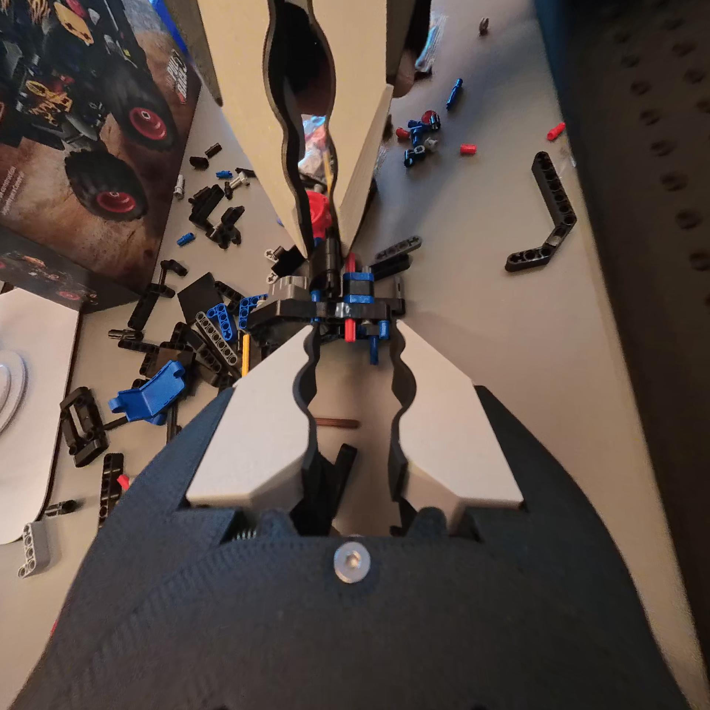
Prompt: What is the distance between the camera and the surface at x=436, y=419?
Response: The estimated depth of the surface at x=436, y=419 from the camera is 8.1 cm.

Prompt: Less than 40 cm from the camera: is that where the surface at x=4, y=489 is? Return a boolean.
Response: True

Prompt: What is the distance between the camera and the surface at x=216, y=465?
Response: In this image, the depth of the surface at x=216, y=465 is roughly 6.9 cm.

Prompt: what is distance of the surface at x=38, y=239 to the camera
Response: The depth of the surface at x=38, y=239 is 18.1 cm.

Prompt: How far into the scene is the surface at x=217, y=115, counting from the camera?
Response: Along the camera's viewing axis, the surface at x=217, y=115 is 29.7 cm out.

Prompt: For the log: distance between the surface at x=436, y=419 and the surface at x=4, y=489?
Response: The real-world distance between the surface at x=436, y=419 and the surface at x=4, y=489 is approximately 32.7 cm.

